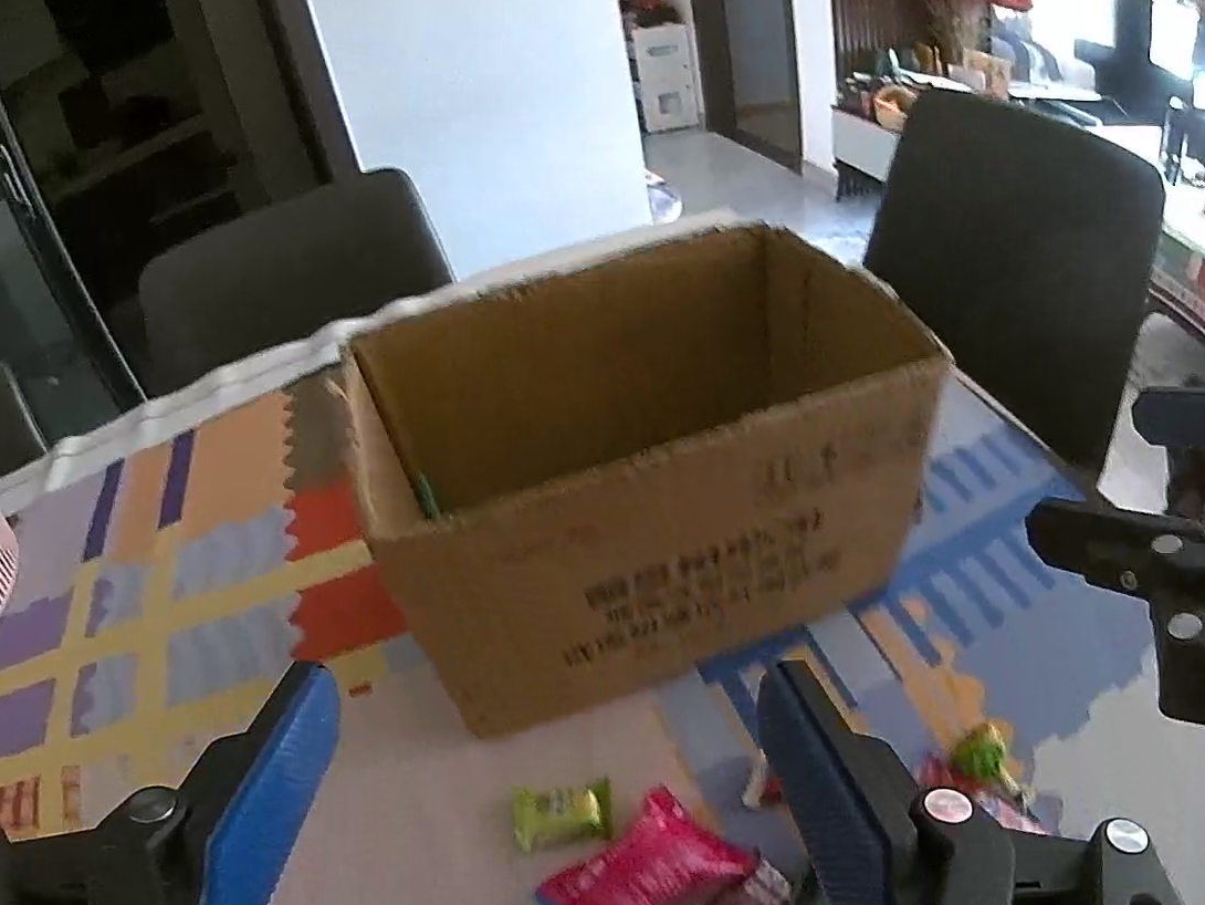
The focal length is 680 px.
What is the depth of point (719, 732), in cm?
29.3
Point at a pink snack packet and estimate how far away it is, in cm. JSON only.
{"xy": [608, 895], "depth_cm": 22.8}
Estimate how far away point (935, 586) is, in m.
0.320
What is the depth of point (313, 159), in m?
1.238
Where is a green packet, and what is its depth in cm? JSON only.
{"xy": [546, 815], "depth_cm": 27.0}
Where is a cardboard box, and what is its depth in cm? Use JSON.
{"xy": [767, 466], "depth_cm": 22.8}
